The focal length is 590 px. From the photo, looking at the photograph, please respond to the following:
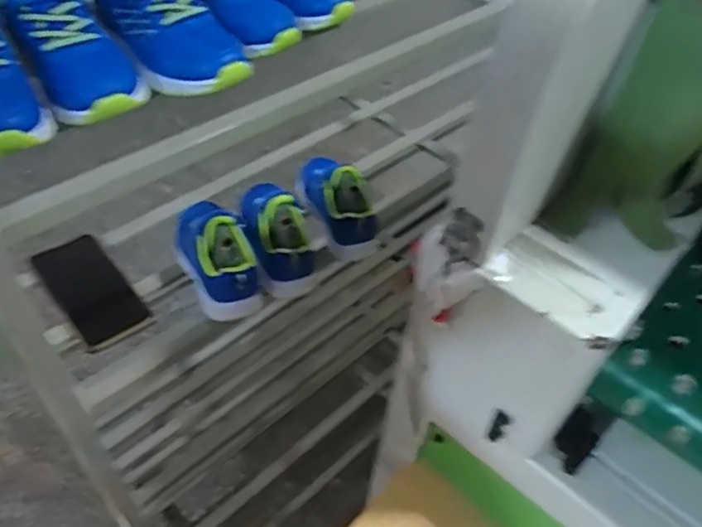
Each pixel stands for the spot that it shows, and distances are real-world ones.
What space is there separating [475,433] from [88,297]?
602 millimetres

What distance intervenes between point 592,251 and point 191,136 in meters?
0.327

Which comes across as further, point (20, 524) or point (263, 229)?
point (20, 524)

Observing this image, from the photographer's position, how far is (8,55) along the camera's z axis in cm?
42.8

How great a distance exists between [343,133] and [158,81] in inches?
17.72

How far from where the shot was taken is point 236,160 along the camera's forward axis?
789 mm

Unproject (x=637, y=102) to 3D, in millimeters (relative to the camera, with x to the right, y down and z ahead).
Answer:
(208, -117, 427)

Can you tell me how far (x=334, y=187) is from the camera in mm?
686

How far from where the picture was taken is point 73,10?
0.466 meters

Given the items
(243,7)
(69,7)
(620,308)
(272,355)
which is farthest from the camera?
(272,355)

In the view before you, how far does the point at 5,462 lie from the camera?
1.311 metres

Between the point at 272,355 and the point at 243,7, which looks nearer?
the point at 243,7

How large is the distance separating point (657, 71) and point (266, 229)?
0.389 m

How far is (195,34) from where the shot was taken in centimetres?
50.1

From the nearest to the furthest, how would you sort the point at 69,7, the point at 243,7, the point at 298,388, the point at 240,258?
the point at 69,7 → the point at 243,7 → the point at 240,258 → the point at 298,388

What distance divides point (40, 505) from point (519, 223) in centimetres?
126.4

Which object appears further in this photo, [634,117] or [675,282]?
[675,282]

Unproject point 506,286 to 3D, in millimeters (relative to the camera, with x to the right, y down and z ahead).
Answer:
(112, 16, 423)

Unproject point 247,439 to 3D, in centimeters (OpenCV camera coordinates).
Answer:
(-23.1, 39.4, 131.8)

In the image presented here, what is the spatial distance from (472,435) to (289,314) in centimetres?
62.8

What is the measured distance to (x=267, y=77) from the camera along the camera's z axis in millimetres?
715

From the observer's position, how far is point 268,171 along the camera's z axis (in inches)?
32.86

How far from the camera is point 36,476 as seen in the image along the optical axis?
1.293 meters
